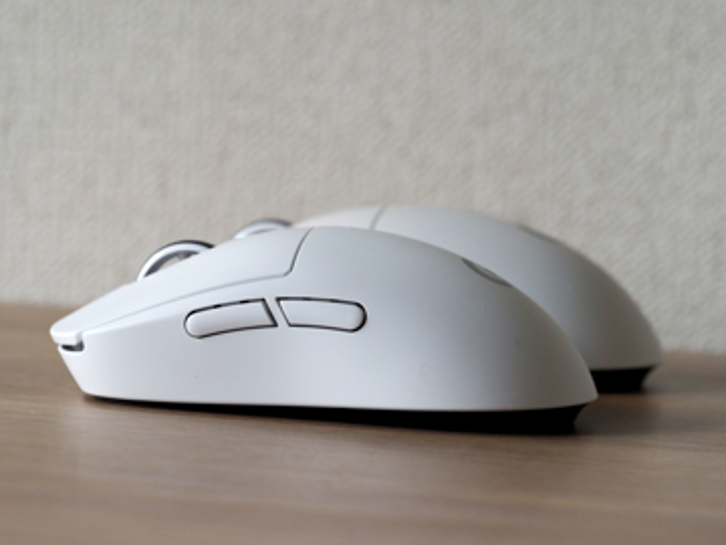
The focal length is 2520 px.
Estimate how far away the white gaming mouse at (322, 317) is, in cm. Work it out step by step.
Edges: (51, 338), (584, 359)
Physical size ~ 11.7 cm
Size in the image = sqrt((584 - 51)**2 + (359 - 338)**2) = 533 px
Distance from the camera = focal length * physical size / size in the image = 2520 * 11.7 / 533 = 55.3 cm
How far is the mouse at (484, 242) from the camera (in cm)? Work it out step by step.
Edges: (329, 212), (642, 384)
Physical size ~ 8.8 cm
Size in the image = sqrt((642 - 329)**2 + (384 - 212)**2) = 357 px
Distance from the camera = focal length * physical size / size in the image = 2520 * 8.8 / 357 = 62.1 cm
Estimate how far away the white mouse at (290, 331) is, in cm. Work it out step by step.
Edges: (49, 331), (576, 352)
Physical size ~ 11.6 cm
Size in the image = sqrt((576 - 49)**2 + (352 - 331)**2) = 527 px
Distance from the camera = focal length * physical size / size in the image = 2520 * 11.6 / 527 = 55.5 cm
